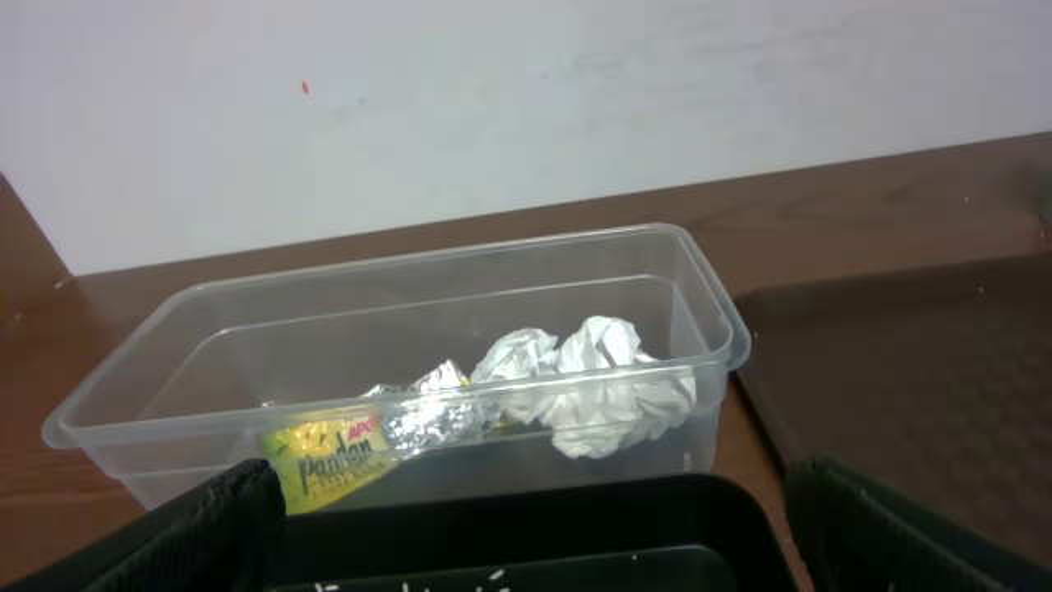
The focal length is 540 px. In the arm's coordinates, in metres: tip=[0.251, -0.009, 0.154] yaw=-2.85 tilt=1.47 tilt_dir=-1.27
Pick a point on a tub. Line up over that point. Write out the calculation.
Tub: at (395, 321)
Where the gripper would land: below the picture
Gap right in the picture: about -0.100 m
Gap up in the picture: about 0.224 m
Picture right, in the arm's axes = (cos(yaw), sin(yaw)) = (cos(-2.85), sin(-2.85)) = (-0.958, -0.287)
Picture up, in the arm's axes = (-sin(yaw), cos(yaw)) = (0.287, -0.958)
Move = gap right * picture right + gap up * picture up = -0.100 * (-0.958, -0.287) + 0.224 * (0.287, -0.958) = (0.160, -0.186) m
New position = tip + move = (0.251, -0.009) + (0.160, -0.186) = (0.411, -0.195) m
Distance to move = sqrt(0.160^2 + (-0.186)^2) = 0.245 m
Lined up to begin with (within 0.02 m)? 0.245 >= 0.02, so no
